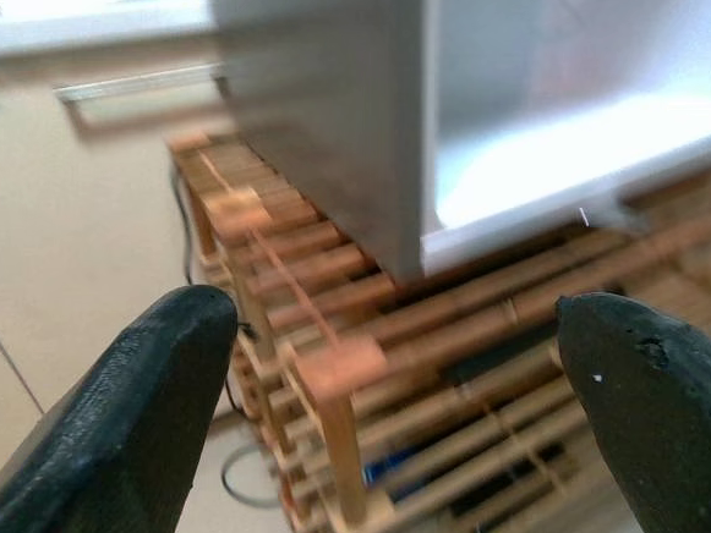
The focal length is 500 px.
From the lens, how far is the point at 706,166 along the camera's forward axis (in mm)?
470

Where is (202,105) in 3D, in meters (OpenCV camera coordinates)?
(-0.200, -0.210, 0.638)

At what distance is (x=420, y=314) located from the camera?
337mm

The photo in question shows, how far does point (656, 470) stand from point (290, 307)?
295mm

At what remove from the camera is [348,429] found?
32.1cm

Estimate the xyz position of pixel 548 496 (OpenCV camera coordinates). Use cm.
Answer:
(23.4, 27.9, 59.8)

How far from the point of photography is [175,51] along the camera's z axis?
1.960 ft

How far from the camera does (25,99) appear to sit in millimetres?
554

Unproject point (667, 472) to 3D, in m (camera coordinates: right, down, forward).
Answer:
(0.045, 0.030, 0.071)

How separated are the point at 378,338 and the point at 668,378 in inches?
10.16

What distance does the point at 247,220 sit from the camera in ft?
1.482

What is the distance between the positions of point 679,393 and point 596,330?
2.0 cm

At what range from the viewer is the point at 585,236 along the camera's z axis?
418 millimetres

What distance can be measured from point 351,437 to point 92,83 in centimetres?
51.4

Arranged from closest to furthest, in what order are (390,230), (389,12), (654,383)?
1. (654,383)
2. (389,12)
3. (390,230)

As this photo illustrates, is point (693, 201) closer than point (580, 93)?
Yes

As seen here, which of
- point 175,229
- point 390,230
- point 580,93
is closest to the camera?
point 390,230

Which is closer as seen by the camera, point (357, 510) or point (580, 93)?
point (357, 510)

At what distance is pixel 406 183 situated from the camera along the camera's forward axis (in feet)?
1.050

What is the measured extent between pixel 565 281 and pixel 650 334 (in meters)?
0.317

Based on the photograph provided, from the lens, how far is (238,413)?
955 mm

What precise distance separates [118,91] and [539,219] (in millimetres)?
505
